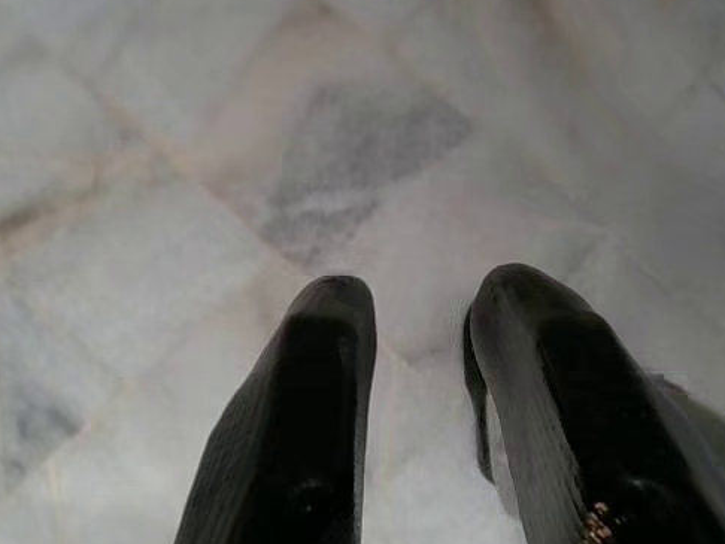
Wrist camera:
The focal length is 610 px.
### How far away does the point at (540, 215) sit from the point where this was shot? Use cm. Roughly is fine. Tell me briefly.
66 cm.

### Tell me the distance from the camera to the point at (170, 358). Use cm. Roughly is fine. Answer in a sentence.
Its depth is about 71 cm.

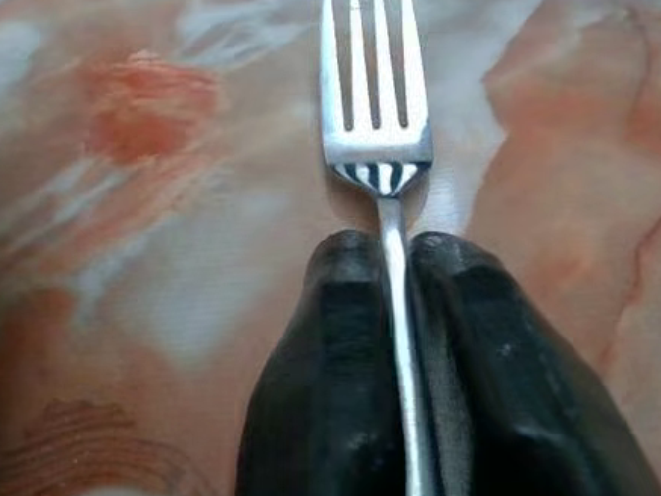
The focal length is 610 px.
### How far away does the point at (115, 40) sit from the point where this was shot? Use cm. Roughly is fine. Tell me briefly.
17 cm.

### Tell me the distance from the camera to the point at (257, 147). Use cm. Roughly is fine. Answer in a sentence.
Its depth is about 14 cm.

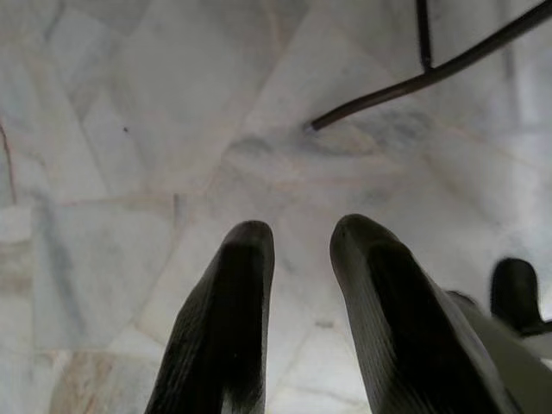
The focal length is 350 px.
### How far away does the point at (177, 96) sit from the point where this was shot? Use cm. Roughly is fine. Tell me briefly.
80 cm.

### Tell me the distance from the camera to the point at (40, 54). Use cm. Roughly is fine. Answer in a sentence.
Its depth is about 85 cm.

